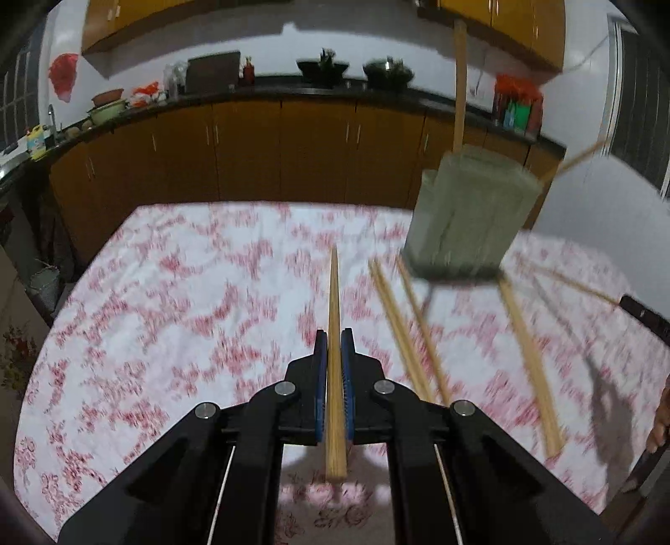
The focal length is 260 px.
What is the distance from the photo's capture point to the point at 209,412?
60 mm

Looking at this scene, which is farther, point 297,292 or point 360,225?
point 360,225

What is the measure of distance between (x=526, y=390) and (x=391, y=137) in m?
1.328

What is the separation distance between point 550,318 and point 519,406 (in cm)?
15.8

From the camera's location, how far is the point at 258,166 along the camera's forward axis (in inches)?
50.77

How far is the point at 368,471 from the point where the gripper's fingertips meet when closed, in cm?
10.2

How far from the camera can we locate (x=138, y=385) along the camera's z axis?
15.1 centimetres

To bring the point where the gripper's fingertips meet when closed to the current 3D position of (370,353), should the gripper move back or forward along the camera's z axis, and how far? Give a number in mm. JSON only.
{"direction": "forward", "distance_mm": 77}

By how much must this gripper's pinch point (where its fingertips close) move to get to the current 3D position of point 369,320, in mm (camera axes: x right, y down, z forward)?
(33, 9, 103)

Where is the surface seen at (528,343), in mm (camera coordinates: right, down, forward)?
(215, 79, 219)

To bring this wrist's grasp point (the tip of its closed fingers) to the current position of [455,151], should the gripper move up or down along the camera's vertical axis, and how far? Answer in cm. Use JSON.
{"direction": "up", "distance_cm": 13.3}

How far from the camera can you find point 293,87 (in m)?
1.129

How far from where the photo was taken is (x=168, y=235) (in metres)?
0.299

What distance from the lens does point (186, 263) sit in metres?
0.264

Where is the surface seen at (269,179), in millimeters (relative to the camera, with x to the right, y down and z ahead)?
(-362, -519, 1348)

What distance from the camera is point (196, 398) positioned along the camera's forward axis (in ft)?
0.517

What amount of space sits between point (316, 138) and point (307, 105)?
188 mm

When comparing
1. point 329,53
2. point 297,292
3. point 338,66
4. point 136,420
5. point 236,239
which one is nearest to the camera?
point 136,420

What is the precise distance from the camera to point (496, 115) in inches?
56.20

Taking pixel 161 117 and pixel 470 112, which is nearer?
pixel 161 117

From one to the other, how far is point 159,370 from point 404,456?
0.203 metres

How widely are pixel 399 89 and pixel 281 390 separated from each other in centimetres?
166.3

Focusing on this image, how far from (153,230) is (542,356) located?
1.732ft

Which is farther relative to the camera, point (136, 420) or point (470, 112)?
point (470, 112)

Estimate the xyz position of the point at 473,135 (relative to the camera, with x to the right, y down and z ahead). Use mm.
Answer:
(798, -783, 1177)

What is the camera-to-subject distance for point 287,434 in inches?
2.40

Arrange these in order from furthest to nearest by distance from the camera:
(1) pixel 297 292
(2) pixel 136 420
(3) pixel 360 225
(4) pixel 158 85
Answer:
(4) pixel 158 85 → (3) pixel 360 225 → (1) pixel 297 292 → (2) pixel 136 420
